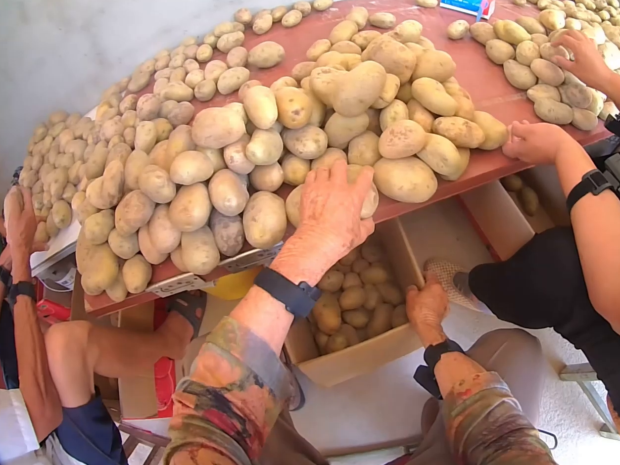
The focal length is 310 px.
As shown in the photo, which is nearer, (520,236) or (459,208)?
(520,236)

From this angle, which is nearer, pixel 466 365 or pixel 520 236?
pixel 466 365

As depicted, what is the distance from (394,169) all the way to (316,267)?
174 millimetres

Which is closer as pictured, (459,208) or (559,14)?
(559,14)

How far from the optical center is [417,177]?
1.244ft

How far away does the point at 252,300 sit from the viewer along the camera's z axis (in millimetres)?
299

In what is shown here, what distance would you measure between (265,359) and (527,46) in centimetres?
70.9

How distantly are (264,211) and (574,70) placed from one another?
57.8cm

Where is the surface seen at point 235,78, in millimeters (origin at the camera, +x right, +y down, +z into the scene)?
(-180, -322, 589)

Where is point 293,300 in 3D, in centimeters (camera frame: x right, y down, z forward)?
(-1.8, 6.9, 30.7)

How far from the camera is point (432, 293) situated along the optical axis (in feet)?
1.565

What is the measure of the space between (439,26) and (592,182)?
0.626 m

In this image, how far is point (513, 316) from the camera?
1.382 ft

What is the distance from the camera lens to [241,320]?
285 millimetres

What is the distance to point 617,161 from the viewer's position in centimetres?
23.3

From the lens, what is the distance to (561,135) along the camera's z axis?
11.70 inches

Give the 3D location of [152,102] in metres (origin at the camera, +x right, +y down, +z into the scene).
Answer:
(-0.358, -0.260, 0.554)

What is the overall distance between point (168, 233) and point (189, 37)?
0.746 meters

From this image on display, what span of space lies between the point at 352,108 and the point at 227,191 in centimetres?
19.0

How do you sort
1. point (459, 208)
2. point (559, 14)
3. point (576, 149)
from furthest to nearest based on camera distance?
point (459, 208), point (559, 14), point (576, 149)

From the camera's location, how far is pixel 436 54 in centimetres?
38.6

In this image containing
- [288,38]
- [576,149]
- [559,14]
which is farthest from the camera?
[288,38]

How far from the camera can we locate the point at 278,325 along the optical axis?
0.970 ft
